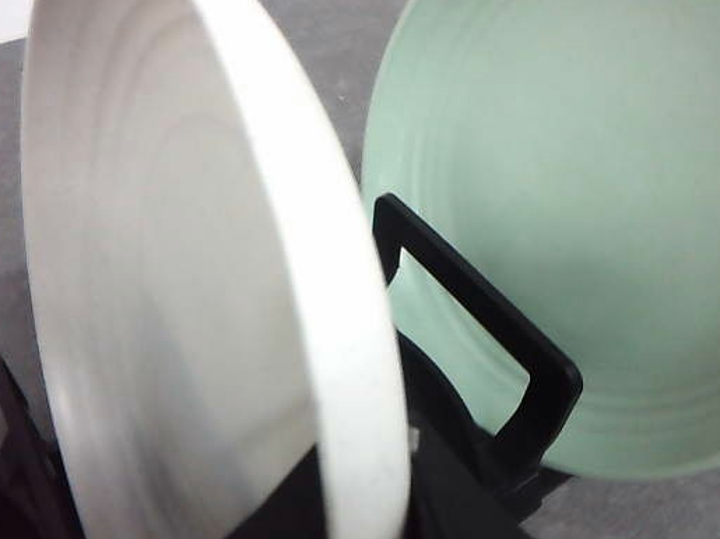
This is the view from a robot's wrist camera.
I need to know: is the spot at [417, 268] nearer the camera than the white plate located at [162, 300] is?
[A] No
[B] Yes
A
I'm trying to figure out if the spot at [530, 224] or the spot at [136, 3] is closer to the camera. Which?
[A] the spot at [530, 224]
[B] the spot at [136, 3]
B
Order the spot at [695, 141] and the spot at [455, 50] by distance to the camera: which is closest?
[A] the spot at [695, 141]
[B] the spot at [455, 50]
A
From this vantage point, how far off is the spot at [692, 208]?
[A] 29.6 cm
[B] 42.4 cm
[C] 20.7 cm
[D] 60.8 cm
C
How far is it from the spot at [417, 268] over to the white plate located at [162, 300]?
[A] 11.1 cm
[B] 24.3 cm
A
